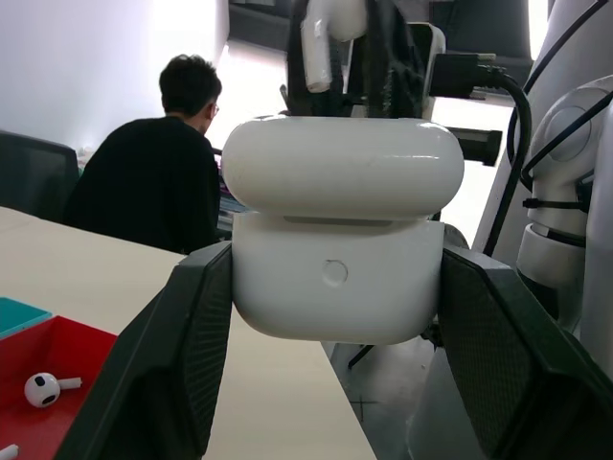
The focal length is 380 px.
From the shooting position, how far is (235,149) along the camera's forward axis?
8.1 cm

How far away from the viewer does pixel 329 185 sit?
0.253ft

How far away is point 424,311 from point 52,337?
0.958 ft

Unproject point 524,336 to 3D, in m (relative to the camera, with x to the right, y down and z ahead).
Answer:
(0.036, 0.018, 0.060)

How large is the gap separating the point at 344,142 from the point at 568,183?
1.006ft

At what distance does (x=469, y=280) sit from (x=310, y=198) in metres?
0.038

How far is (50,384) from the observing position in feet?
0.762

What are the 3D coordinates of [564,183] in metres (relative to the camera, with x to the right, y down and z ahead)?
(0.216, -0.038, 0.303)

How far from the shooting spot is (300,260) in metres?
0.087

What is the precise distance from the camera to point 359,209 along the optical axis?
0.261 ft

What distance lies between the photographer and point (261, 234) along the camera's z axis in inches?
3.50

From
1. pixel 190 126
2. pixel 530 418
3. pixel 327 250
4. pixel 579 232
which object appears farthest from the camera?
pixel 190 126

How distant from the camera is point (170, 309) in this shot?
6.7 cm

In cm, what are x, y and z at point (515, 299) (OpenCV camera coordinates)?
(3.8, 1.3, 6.7)

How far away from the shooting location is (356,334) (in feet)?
0.284

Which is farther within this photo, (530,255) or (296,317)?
(530,255)

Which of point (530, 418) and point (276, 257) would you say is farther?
point (276, 257)

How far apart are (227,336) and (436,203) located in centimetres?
5.6

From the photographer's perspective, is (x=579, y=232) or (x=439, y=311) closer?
(x=439, y=311)

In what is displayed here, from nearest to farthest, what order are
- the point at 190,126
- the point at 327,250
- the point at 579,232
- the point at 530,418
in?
the point at 530,418
the point at 327,250
the point at 579,232
the point at 190,126

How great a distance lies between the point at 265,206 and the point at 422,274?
0.039 m

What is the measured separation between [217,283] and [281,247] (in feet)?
0.054

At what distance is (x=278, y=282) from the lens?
88 mm
